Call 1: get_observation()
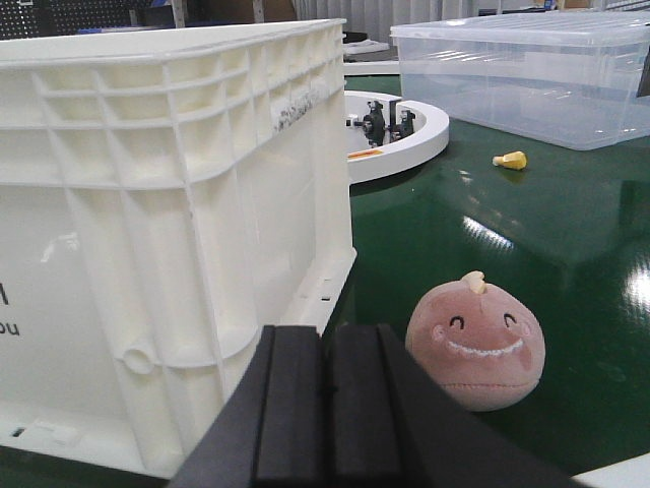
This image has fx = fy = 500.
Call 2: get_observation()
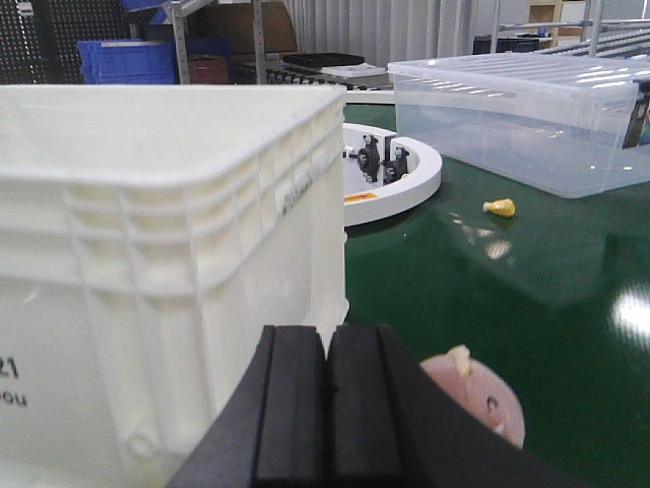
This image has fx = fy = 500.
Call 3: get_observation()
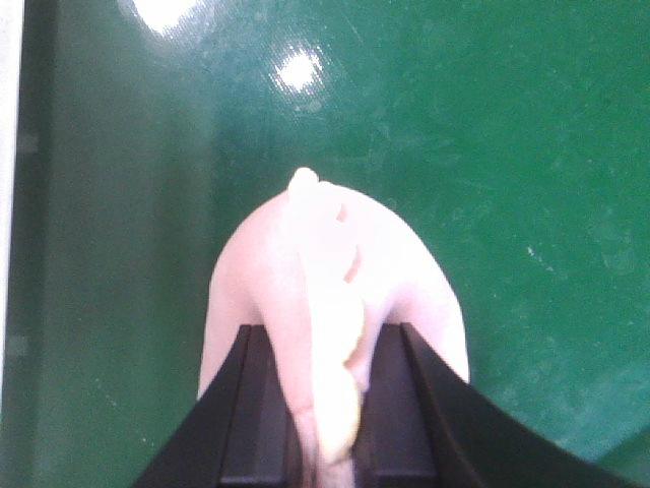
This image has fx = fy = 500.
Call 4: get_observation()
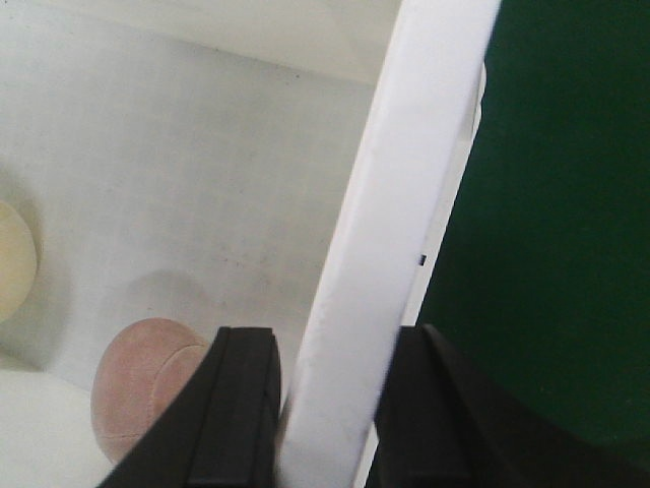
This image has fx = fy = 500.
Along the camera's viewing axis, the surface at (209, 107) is three hundred forty millimetres out.
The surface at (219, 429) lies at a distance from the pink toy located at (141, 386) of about one hundred ninety-one millimetres.
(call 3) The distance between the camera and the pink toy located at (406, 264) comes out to one hundred twenty millimetres.
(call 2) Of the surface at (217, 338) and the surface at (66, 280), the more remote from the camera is the surface at (217, 338).
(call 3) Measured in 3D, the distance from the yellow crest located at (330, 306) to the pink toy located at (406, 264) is thirty-one millimetres.
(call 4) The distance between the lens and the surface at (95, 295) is three hundred fifty-eight millimetres.
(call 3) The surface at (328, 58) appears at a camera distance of one hundred eighty-eight millimetres.
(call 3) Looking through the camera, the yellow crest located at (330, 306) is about ninety-six millimetres away.
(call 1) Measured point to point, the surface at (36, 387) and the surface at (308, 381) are two hundred thirty-six millimetres apart.
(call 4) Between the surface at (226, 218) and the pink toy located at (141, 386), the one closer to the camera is the pink toy located at (141, 386).
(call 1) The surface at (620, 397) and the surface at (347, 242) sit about two hundred forty-six millimetres from each other.
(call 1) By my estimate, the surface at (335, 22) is three hundred seventy-five millimetres from the camera.
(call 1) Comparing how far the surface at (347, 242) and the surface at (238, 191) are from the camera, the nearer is the surface at (238, 191).
